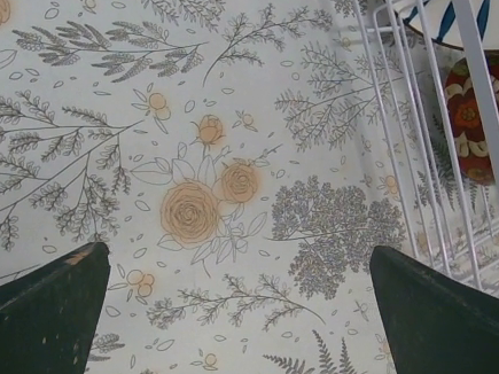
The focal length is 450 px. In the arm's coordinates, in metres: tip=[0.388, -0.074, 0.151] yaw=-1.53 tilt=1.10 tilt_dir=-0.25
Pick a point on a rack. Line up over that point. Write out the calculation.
Rack: at (482, 93)
Where the gripper would land: (129, 257)
Error right in the image ≈ 0.167 m
Error up in the image ≈ 0.095 m
Image right, in the arm's axes = (cos(yaw), sin(yaw)) = (cos(-1.53), sin(-1.53)) = (0.041, -0.999)
Image up, in the arm's axes = (-sin(yaw), cos(yaw)) = (0.999, 0.041)
Move = error right × image right + error up × image up = 0.167 × (0.041, -0.999) + 0.095 × (0.999, 0.041) = (0.102, -0.163) m
Goal = tip + move = (0.388, -0.074) + (0.102, -0.163) = (0.490, -0.237) m
Distance to move = √(0.102² + (-0.163)²) = 0.192 m
Lined up already (within 0.02 m)? 0.192 ≥ 0.02, so no
